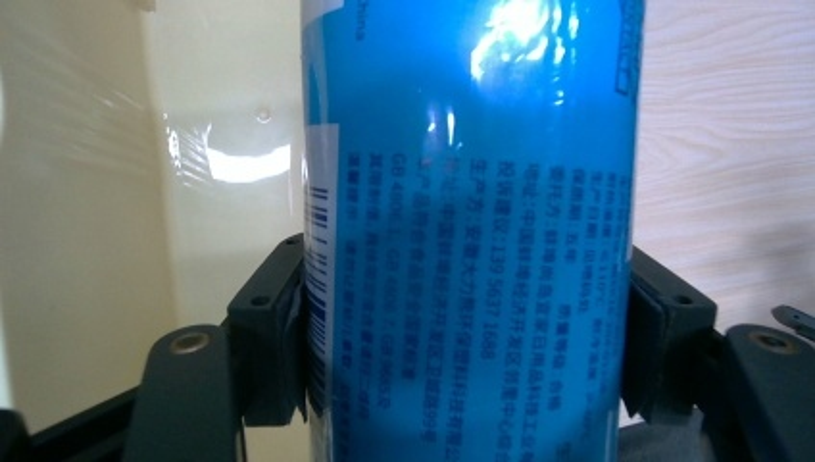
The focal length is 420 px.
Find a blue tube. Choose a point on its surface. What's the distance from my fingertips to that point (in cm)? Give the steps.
Where the fingertips would meet: pixel (443, 259), depth ≈ 11.4 cm
Blue tube: pixel (471, 95), depth ≈ 5.8 cm
Ahead = object depth − fingertip depth = 5.8 − 11.4 = -5.6 cm
Right of the fingertips ≈ -0.1 cm
Down from the fingertips ≈ -2.6 cm
Straight-line distance = √(ahead² + right² + down²) = √((-5.6)² + (-0.1)² + (-2.6)²) = 6.2 cm
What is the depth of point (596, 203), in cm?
6.3
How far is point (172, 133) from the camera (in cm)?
27.8
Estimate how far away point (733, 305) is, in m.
0.41
